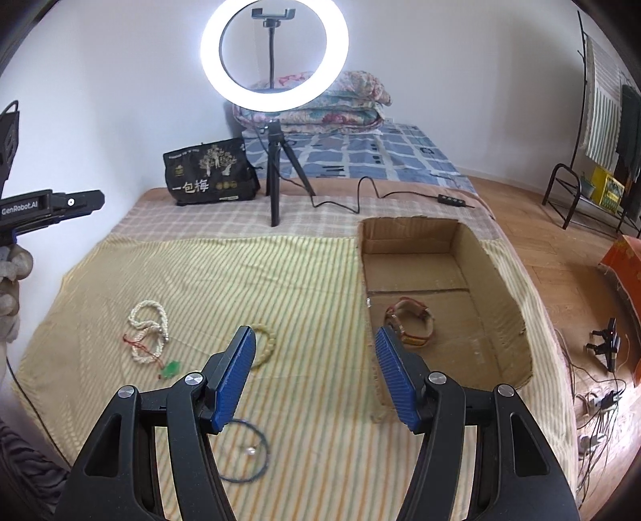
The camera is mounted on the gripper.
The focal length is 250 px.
Tell me the distance between the cardboard box at pixel (501, 296) and the black bag at pixel (208, 172). Answer in inches. Format: JSON
Answer: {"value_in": 23.8}
Tell me the distance between the tripod at pixel (276, 176) and the surface at (267, 249). Answer in inches. Format: JSON
Answer: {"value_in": 5.8}
Tell me the distance between the surface at (413, 354) and the surface at (217, 309). Answer in inches. Format: JSON
Answer: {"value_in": 11.1}
Tell me the distance between the surface at (136, 374) and the surface at (287, 93). Answer in inches. Format: JSON
Answer: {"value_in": 19.0}
Tell me the distance between the surface at (432, 358) and the surface at (467, 157). Answer in inches. Format: JSON
Answer: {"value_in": 68.2}
What distance is the cardboard box at pixel (501, 296) from the camera at? Answer in inches. Format: JSON
Answer: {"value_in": 9.2}
Does the tripod at pixel (276, 176) sit beyond the 30 inches mark from the camera? Format: JSON
Answer: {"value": false}
Is the black bag at pixel (208, 172) more in the foreground than the surface at (136, 374)? Format: JSON
Answer: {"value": false}
